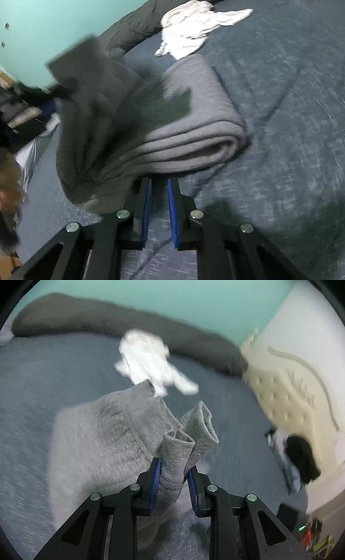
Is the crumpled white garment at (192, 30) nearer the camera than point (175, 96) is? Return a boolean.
false
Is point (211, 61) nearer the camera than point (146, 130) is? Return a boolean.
false
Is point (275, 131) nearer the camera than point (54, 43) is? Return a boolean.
true
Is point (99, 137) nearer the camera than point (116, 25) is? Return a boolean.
true
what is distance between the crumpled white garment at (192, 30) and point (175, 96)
approximately 372 millimeters
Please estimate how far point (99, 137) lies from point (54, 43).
approximately 1469 millimeters
